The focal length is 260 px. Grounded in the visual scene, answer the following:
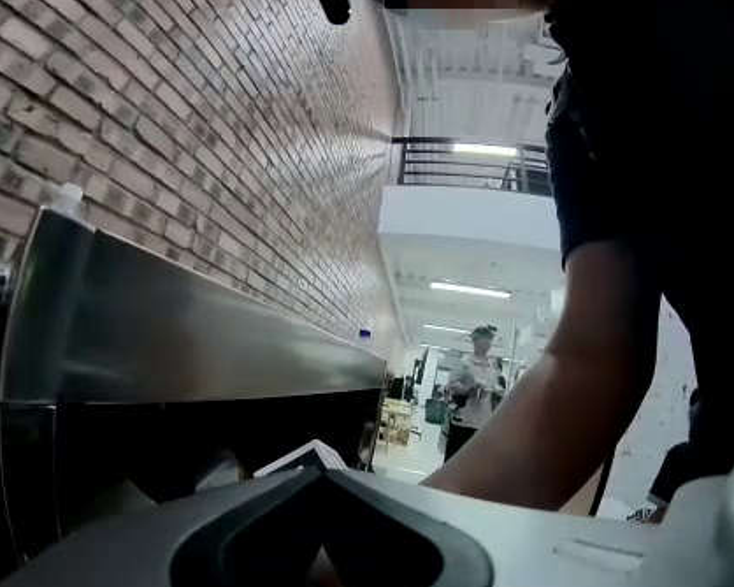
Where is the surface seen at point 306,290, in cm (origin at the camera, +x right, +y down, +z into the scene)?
(-31.2, -1.9, 136.3)

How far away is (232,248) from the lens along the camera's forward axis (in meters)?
0.792

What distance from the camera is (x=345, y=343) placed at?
39.7 centimetres

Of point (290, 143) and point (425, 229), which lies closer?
point (290, 143)

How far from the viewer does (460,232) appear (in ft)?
8.869

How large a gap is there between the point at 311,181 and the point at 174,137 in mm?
814

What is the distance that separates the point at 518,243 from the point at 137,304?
9.818 ft

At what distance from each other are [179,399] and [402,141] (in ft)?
12.662

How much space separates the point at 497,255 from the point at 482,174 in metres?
1.028

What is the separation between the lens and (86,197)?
1.123 ft

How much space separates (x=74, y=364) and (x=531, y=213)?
10.679 feet

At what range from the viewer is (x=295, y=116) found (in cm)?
110.3

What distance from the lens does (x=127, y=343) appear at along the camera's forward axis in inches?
3.65

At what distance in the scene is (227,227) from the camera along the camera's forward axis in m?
0.763

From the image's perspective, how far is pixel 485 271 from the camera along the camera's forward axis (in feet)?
10.942

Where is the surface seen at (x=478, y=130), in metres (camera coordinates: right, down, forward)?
(1.986, -2.857, 4.386)

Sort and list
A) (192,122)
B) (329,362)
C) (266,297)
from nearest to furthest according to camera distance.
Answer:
(329,362), (192,122), (266,297)

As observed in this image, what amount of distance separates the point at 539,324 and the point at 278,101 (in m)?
3.052

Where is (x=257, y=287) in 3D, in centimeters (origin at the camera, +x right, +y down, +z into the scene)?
(-40.5, -3.2, 94.0)

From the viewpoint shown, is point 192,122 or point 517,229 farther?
point 517,229

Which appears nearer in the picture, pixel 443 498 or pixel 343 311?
pixel 443 498

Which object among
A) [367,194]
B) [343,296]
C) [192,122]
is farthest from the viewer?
[367,194]

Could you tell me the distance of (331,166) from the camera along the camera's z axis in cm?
153.2
